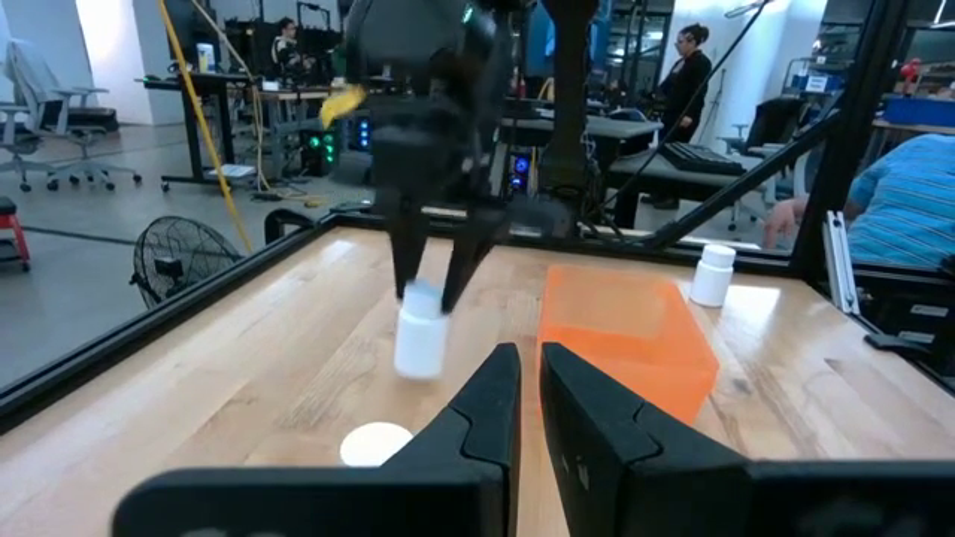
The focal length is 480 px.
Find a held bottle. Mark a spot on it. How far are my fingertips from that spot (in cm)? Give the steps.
Where the fingertips would meet: at (526, 358), depth ≈ 11.0 cm
Held bottle: at (418, 327), depth ≈ 37.7 cm
Ahead = object depth - fingertip depth = 37.7 - 11.0 = 26.7 cm
Right of the fingertips ≈ -5.9 cm
Down from the fingertips ≈ 2.3 cm
Total distance = √(ahead² + right² + down²) = √(26.7² + (-5.9)² + 2.3²) = 27.4 cm
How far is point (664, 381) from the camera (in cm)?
31.9
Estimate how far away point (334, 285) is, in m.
0.572
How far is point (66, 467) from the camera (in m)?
0.293
